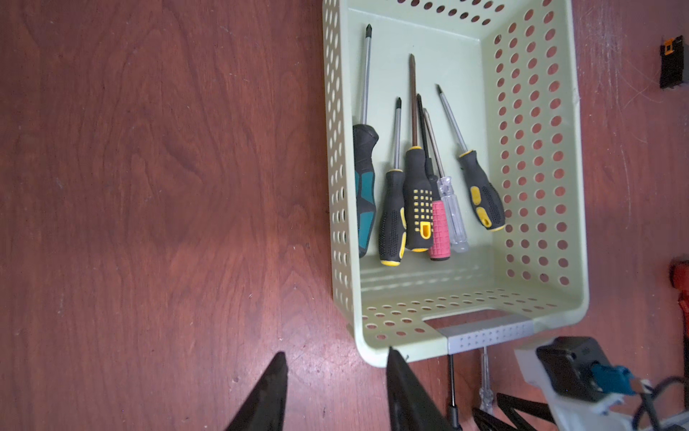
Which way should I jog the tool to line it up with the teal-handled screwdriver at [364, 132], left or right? right
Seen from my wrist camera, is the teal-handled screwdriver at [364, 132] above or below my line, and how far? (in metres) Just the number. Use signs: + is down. -0.056
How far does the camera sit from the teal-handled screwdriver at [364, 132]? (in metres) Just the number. 0.211
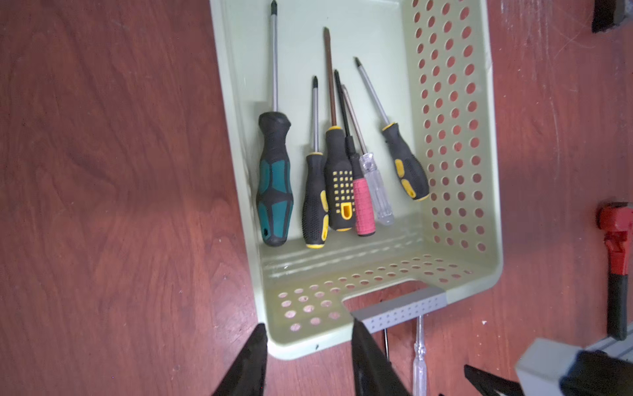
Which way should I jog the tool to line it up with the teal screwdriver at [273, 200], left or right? left
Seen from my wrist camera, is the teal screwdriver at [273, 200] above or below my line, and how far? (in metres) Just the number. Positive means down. -0.006
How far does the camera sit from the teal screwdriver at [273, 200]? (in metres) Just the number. 0.183
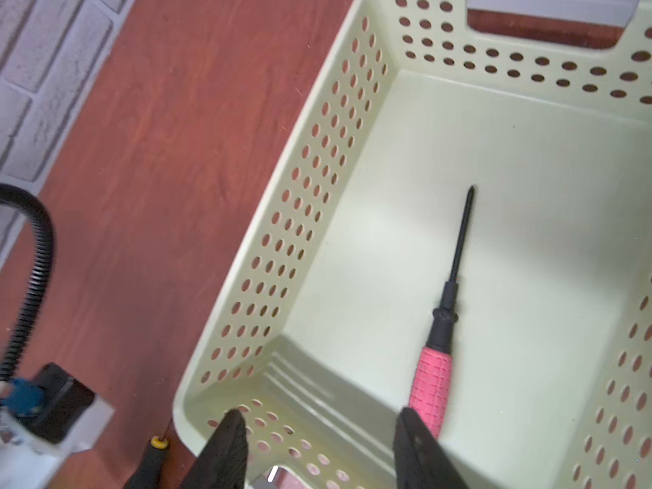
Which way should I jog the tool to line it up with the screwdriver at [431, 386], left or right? right
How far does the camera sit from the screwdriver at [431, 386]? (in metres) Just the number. 0.218
